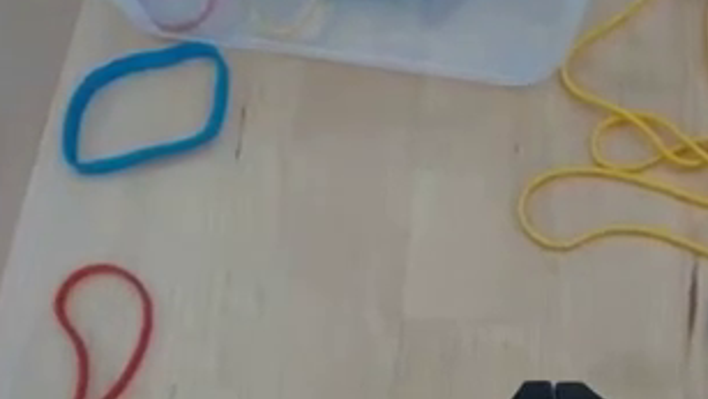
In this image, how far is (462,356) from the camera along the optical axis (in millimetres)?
238

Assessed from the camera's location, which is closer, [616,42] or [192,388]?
[192,388]

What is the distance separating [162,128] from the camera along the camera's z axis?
0.292 metres

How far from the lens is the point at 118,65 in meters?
0.306

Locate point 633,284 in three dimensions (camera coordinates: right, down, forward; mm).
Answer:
(94, 28, 239)

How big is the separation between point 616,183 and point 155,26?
0.606 ft

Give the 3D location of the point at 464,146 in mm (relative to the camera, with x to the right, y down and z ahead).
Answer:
(41, -19, 271)

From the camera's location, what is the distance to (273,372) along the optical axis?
24.5cm

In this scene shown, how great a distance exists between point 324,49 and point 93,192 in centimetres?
9.8

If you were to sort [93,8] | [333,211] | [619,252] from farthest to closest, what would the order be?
[93,8]
[333,211]
[619,252]

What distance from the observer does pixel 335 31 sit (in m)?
0.278

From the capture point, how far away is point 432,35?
0.263 m

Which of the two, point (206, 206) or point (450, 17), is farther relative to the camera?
point (206, 206)

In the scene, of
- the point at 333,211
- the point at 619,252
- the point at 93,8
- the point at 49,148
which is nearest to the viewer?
the point at 619,252

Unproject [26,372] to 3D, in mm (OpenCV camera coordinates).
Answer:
(-107, 58, 257)

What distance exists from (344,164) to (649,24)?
0.129 meters

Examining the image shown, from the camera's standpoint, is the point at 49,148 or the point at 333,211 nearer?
the point at 333,211

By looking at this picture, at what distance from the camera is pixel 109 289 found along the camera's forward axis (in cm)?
26.6

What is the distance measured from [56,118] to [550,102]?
18.3cm

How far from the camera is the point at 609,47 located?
282 millimetres

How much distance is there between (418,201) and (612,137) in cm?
7.4

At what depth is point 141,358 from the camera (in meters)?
0.253

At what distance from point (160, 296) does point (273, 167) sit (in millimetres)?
60
